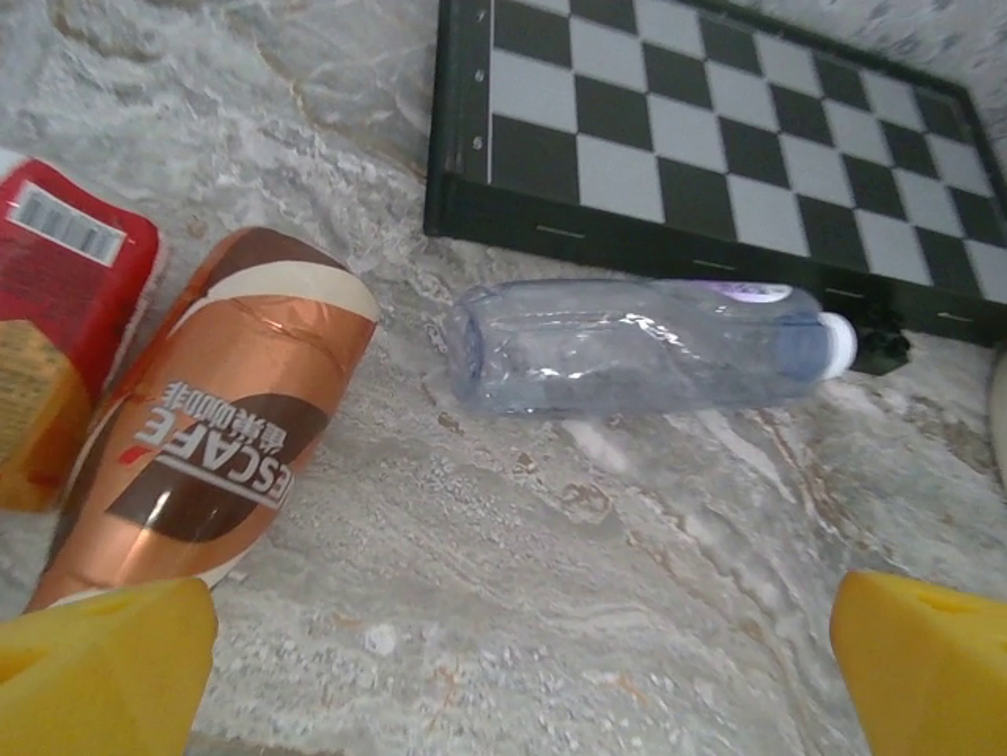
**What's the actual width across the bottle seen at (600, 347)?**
53 mm.

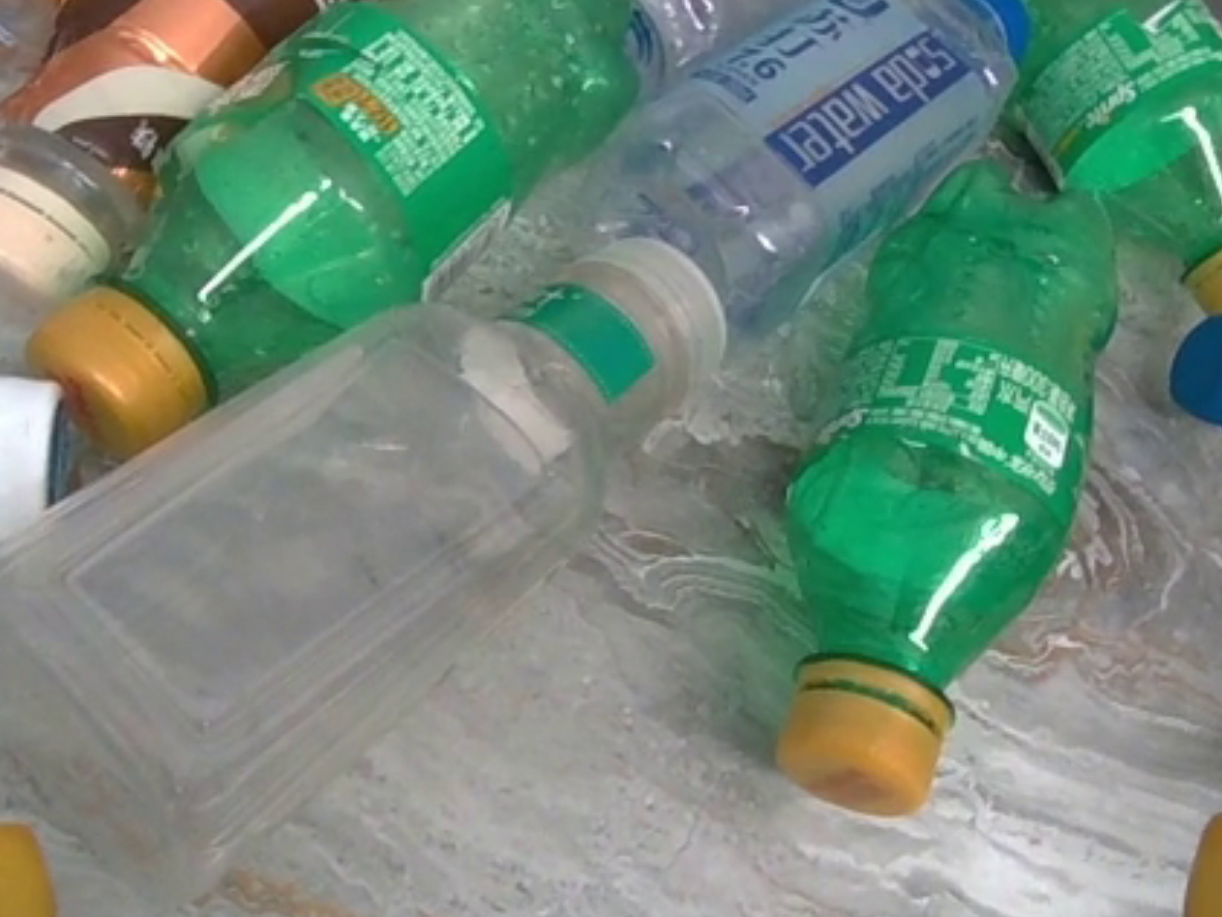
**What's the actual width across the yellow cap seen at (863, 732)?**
27 mm.

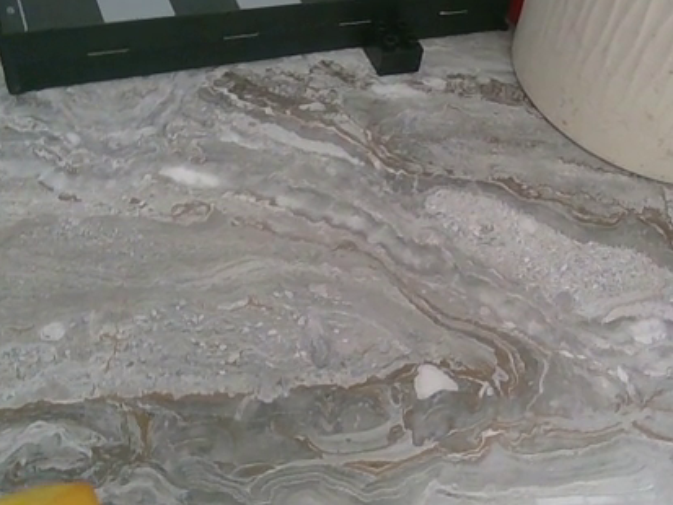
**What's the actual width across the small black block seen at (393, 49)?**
39 mm.

